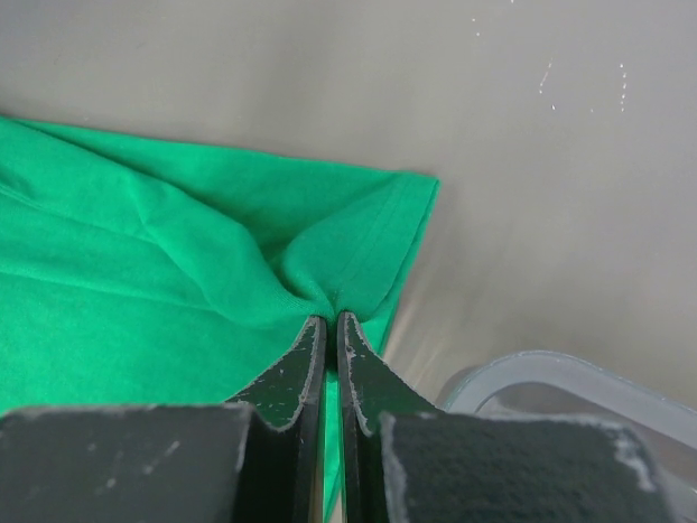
Let me know the depth of the surface at [565, 41]. Measure in millimetres.
261
What depth would a depth sensor at the camera report for the surface at [114, 127], in millimetres?
252
Checking: how far is the surface at [163, 94] from my camera right now, in millimetres?
252
Kindly provide the distance between the surface at [86, 160] and the surface at [565, 41]. Measure in millimetres.
287
Would you say the surface at [586, 184] lies more than 120 mm from where the camera is? Reply YES or NO.
YES.
Camera-to-surface at [222, 503] range, in millimetres?
29
Straight-line distance, the surface at [586, 184] to the surface at [163, 94], in millimetres?
257
